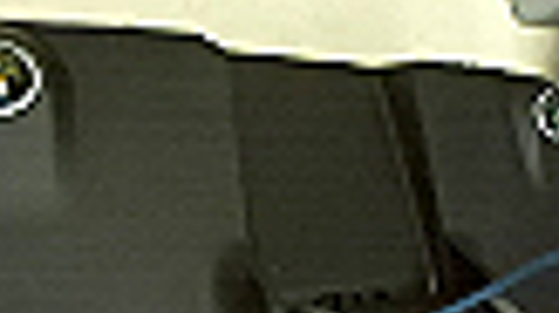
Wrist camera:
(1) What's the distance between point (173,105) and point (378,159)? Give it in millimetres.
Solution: About 211 mm
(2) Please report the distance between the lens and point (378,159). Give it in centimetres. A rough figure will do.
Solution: About 61 cm
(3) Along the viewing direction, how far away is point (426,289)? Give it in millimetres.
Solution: About 566 mm
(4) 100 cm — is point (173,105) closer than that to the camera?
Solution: Yes
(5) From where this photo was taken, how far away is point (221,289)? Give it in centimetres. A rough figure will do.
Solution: About 46 cm
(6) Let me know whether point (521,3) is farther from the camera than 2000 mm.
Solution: No
